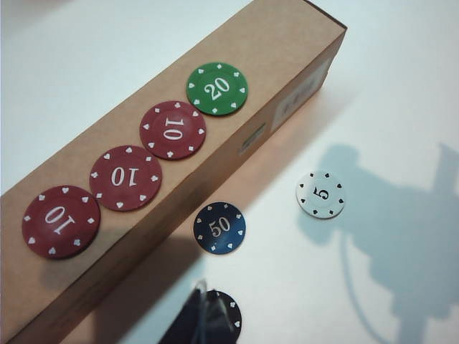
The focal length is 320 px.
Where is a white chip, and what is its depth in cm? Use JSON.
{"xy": [320, 195], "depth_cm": 25.4}
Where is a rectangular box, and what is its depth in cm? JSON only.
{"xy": [284, 43], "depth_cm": 22.1}
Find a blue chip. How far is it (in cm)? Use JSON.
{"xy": [219, 228], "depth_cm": 24.0}
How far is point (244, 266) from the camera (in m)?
0.233
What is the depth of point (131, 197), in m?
0.176
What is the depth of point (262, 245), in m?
0.239
